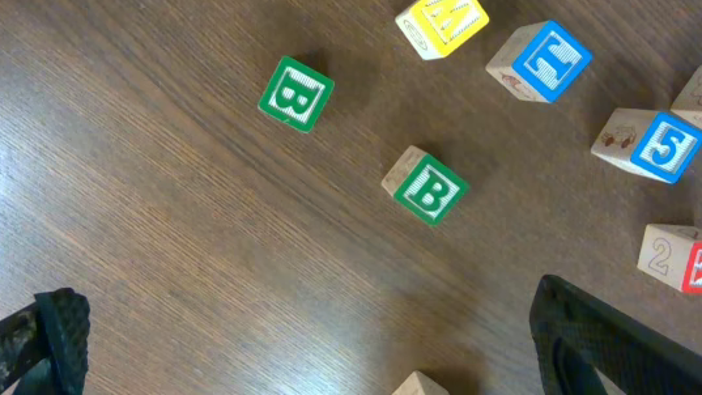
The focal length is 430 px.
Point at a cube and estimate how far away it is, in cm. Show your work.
Pixel: (650, 144)
Opposite edges: (633, 173), (663, 113)
Size in the image = sqrt((663 - 633)^2 + (173 - 113)^2) = 67 px
Physical size ≈ 3.4 cm
Distance = focal length * physical size / size in the image = 430 * 3.4 / 67 = 21.8 cm
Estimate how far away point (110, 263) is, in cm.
26.5
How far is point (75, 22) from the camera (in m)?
0.239
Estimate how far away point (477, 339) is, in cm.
27.5
